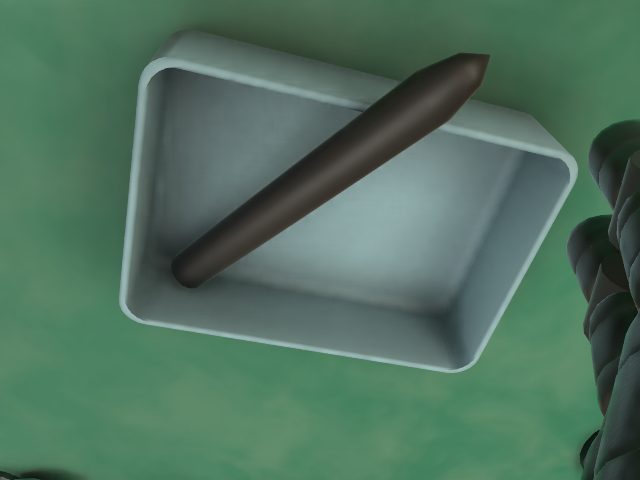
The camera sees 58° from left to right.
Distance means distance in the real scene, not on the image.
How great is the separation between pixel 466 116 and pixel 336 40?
5.2 cm

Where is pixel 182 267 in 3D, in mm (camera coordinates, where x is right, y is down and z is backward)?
(-53, 11, -222)

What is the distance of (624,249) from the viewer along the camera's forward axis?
0.093 m

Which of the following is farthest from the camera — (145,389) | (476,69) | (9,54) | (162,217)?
(145,389)

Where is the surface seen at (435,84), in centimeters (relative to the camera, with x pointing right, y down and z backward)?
(2.9, -4.0, -14.6)

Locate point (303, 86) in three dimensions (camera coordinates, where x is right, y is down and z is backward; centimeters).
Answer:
(-0.5, -4.5, -16.8)

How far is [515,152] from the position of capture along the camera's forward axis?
0.219 meters

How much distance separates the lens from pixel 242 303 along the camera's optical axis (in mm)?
231

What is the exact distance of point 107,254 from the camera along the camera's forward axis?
241mm

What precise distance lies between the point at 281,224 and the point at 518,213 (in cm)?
9.0

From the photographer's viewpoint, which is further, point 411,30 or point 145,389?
point 145,389

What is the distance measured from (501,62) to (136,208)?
137 mm

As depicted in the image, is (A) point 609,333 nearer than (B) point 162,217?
Yes

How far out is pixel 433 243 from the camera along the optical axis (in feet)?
0.791

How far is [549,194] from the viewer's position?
0.195 meters

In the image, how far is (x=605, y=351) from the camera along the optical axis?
100mm

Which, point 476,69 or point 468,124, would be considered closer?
point 476,69

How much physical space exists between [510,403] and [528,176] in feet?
0.471

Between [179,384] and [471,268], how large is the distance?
152 mm

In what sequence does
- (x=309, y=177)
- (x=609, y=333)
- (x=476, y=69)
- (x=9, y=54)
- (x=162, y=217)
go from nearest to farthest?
(x=609, y=333) < (x=476, y=69) < (x=309, y=177) < (x=9, y=54) < (x=162, y=217)

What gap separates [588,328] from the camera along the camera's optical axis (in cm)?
11.9

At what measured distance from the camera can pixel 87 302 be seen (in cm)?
25.4

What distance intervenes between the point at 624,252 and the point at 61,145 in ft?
0.634
